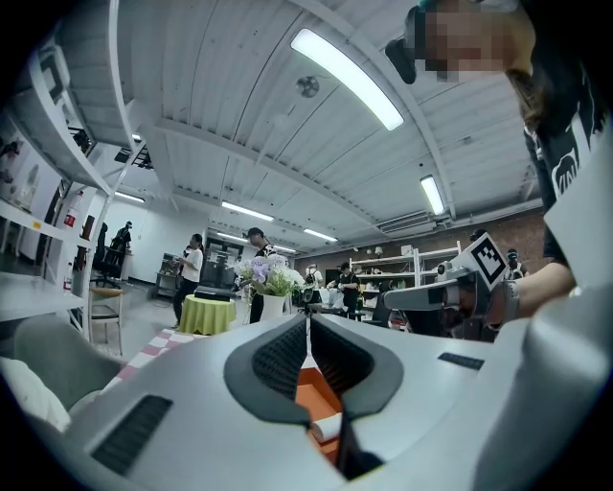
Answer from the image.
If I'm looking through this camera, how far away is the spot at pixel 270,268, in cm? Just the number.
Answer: 43.5
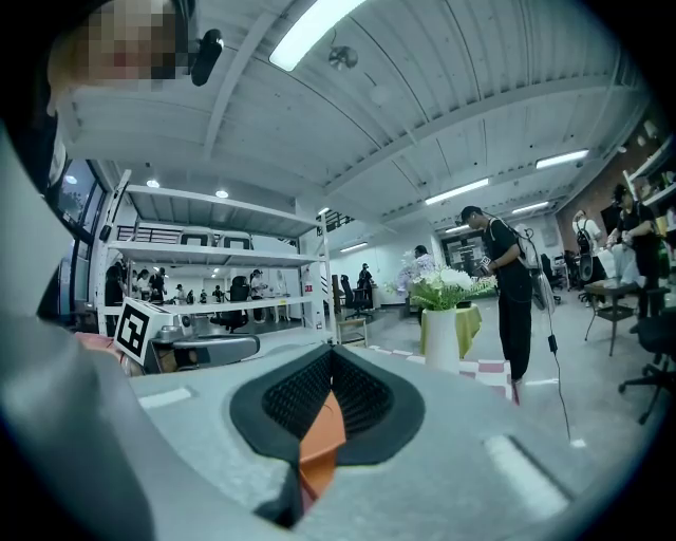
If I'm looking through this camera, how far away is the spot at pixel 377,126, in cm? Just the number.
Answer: 155.7
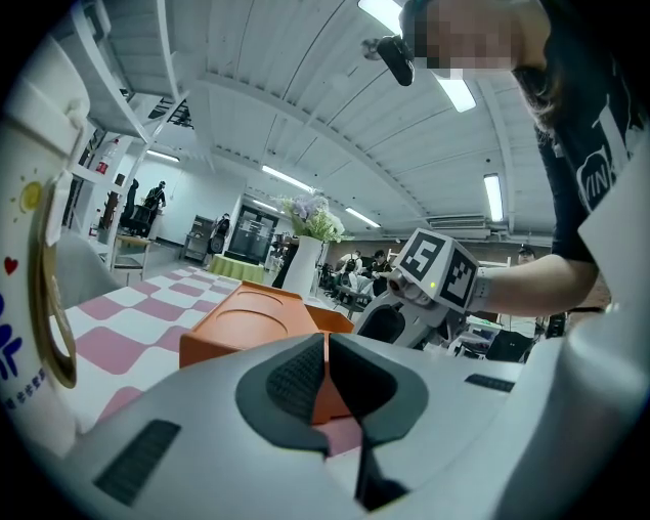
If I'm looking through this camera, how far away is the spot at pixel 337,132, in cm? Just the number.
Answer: 195.1
